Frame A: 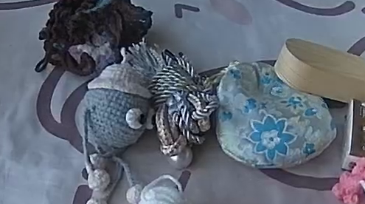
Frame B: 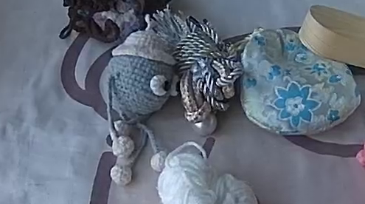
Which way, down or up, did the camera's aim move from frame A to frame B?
down
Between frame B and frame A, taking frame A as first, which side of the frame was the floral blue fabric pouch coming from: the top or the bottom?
the bottom
